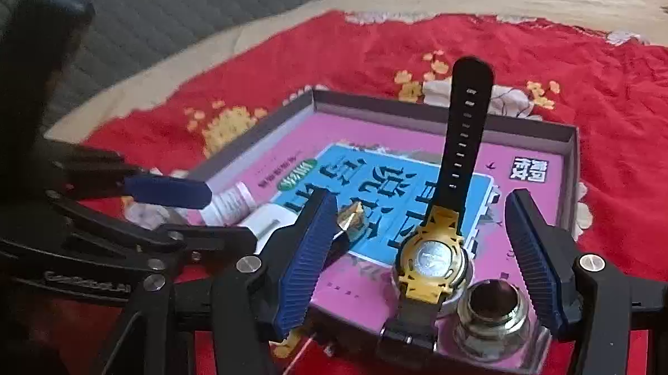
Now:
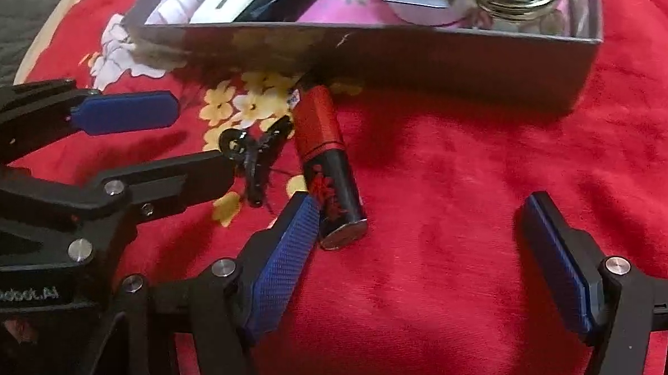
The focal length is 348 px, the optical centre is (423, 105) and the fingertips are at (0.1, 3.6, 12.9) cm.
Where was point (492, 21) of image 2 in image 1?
[466, 335]
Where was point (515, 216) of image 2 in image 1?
out of view
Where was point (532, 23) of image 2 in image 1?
[497, 343]
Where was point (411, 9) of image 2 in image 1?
[410, 303]
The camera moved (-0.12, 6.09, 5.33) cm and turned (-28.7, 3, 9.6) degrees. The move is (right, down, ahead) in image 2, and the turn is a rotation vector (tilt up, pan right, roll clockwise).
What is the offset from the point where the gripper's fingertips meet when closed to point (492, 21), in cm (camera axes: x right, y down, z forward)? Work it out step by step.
In image 1: (466, 335)
Lens distortion: too large to triangulate
Depth by eye ≈ 13.4 cm
Right of the camera ≈ 2.7 cm
Down from the camera ≈ -3.4 cm
From the fingertips = (right, down, depth) − fingertips = (2.7, -3.4, 13.4) − (0.1, 3.6, 12.9) = (2.6, -7.0, 0.5) cm
Would the fingertips close on that exact spot? no
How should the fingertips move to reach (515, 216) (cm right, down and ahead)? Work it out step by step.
In image 1: out of view, so can't triangulate
Depth by eye ≈ 11.6 cm
Right of the camera ≈ 3.2 cm
Down from the camera ≈ 4.0 cm
From the fingertips = (right, down, depth) − fingertips = (3.2, 4.0, 11.6) − (0.1, 3.6, 12.9) = (3.1, 0.4, -1.3) cm
Would the fingertips close on that exact spot? maybe
